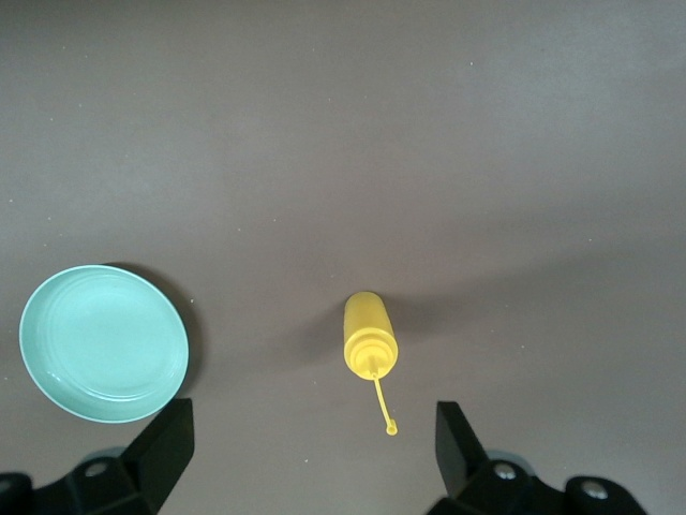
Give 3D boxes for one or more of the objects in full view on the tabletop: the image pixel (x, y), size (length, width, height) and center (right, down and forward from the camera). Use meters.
1. yellow squeeze bottle: [370, 342], [0.079, 0.045, 0.165], [0.023, 0.088, 0.424] m

